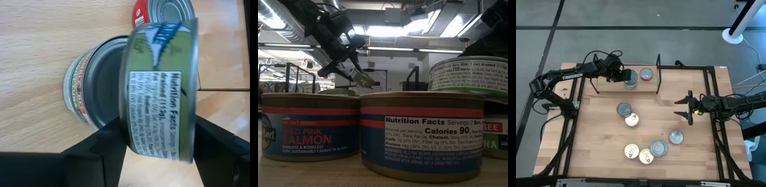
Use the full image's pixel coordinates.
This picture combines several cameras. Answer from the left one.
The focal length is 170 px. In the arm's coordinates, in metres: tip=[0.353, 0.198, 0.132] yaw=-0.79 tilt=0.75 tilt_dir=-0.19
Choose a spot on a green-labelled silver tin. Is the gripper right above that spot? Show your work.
Green-labelled silver tin: pixel (161, 91)
Going straight down, the gripper lands at: (97, 114)
Offset right in the image ~ -0.023 m (measured in the arm's xy plane; from this camera angle, the point appears right of the landing spot)
Offset up in the image ~ 0.018 m
Image right, in the arm's axes = (cos(yaw), sin(yaw)) = (cos(-0.79), sin(-0.79)) = (0.704, -0.710)
Image up, in the arm's axes = (-sin(yaw), cos(yaw)) = (0.710, 0.704)
Move = offset right * image right + offset up * image up = -0.023 * (0.704, -0.710) + 0.018 * (0.710, 0.704) = (-0.003, 0.029) m
New position = tip + move = (0.353, 0.198) + (-0.003, 0.029) = (0.350, 0.227) m
Length of the move = sqrt((-0.003)**2 + 0.029**2) = 0.029 m
Lined up (within 0.02 m)? 0.029 >= 0.02, so no
